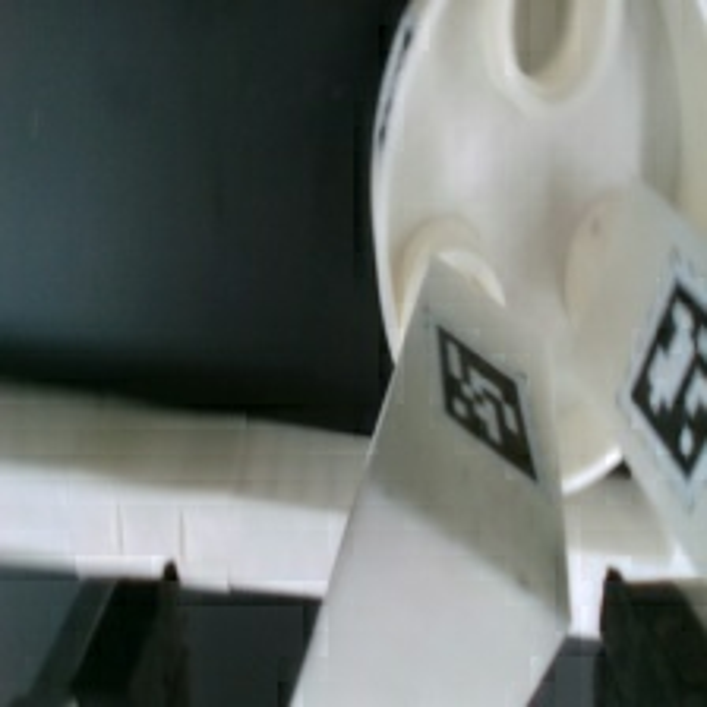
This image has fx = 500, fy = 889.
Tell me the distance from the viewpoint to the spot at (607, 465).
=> The spot at (607, 465) sits 0.166 metres from the camera.
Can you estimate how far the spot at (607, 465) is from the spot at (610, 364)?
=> The 3D distance between the spot at (610, 364) and the spot at (607, 465) comes to 0.032 metres.
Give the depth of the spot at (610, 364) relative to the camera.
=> The spot at (610, 364) appears at a camera distance of 0.143 metres.
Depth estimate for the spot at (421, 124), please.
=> Looking through the camera, the spot at (421, 124) is about 0.155 metres away.
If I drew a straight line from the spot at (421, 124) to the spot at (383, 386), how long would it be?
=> In the real scene, the spot at (421, 124) and the spot at (383, 386) are separated by 0.058 metres, point to point.
